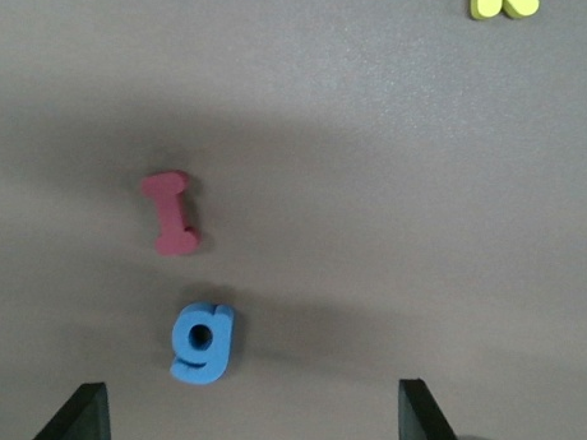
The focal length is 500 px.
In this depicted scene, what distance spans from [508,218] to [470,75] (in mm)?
59

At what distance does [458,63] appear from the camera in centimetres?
18.4

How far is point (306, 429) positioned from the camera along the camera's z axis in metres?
0.218

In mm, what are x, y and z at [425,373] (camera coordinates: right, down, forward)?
(56, 66, 213)

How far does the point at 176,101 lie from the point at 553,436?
0.711ft

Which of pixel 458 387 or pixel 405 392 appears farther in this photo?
pixel 458 387

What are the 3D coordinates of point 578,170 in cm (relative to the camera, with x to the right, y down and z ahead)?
(11.2, -2.0, 19.4)

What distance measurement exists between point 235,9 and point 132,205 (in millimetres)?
85

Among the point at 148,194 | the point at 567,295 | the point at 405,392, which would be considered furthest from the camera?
the point at 567,295

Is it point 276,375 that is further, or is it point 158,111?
point 276,375

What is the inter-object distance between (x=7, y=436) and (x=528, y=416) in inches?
9.07

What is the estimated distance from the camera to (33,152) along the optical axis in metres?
0.188

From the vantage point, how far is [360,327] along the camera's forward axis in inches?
8.17

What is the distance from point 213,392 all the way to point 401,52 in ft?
0.520

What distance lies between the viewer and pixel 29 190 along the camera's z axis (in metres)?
0.192

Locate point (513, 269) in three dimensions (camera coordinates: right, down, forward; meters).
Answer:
(0.090, 0.020, 0.203)

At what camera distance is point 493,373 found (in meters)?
0.214

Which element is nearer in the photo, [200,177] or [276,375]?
[200,177]

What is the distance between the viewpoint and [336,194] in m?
0.194

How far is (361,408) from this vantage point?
0.710ft

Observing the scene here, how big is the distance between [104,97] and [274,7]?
0.238 ft

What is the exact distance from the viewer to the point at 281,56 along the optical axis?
7.18 inches

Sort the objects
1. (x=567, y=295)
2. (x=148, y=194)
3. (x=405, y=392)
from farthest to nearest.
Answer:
(x=567, y=295) → (x=148, y=194) → (x=405, y=392)
